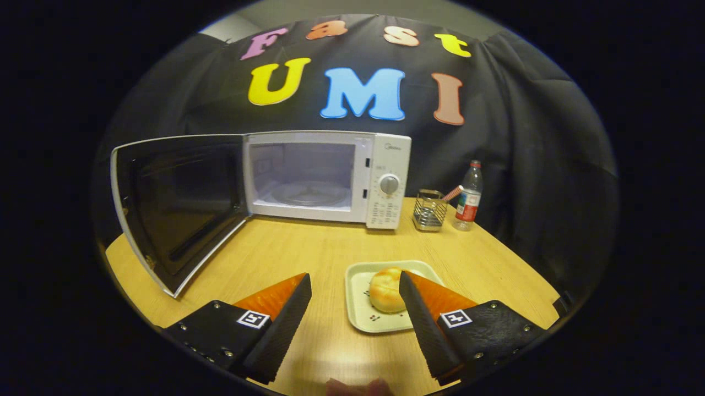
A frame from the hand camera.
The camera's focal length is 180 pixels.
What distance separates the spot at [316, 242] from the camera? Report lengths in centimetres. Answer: The camera is separated from the spot at [316, 242] by 35.6 cm.
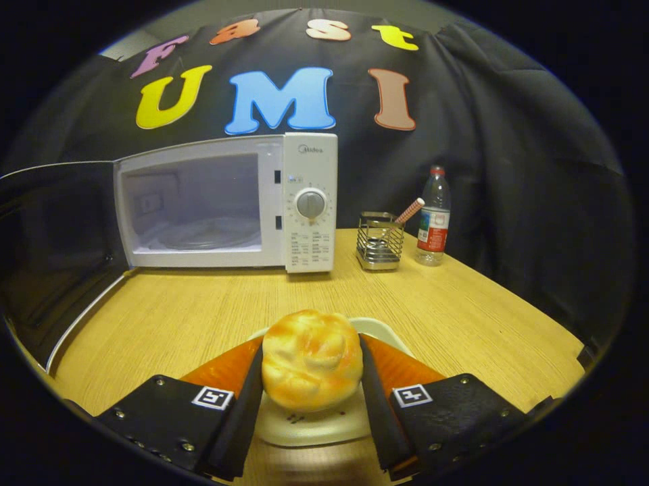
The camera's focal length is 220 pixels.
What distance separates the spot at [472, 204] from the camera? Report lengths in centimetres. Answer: The camera is separated from the spot at [472, 204] by 57.1 cm.
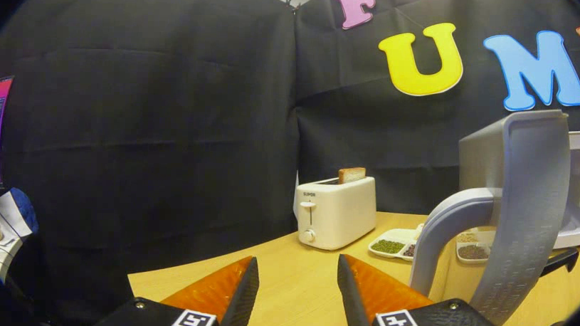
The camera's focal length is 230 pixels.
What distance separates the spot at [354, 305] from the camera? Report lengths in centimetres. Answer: The camera is separated from the spot at [354, 305] by 8.5 cm.
